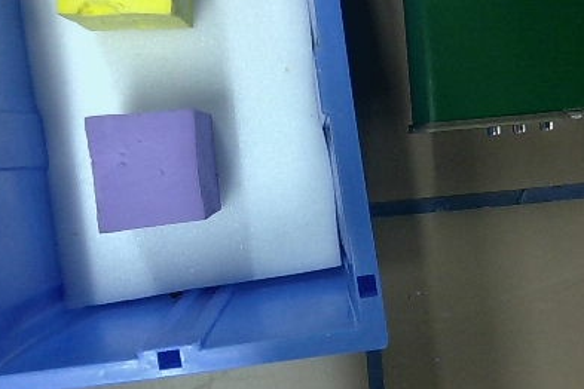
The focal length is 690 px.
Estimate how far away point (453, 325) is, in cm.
45.0
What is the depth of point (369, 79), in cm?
44.2
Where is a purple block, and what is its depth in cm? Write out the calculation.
Location: (153, 159)
Edge pixels: (94, 175), (214, 159)
Apparent size = √((214 - 94)² + (175 - 159)²) = 121 px
Real size ≈ 6.6 cm
Distance from the camera = focal length × real size / apparent size = 690 × 6.6 / 121 = 37.6 cm
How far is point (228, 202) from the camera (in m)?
0.416
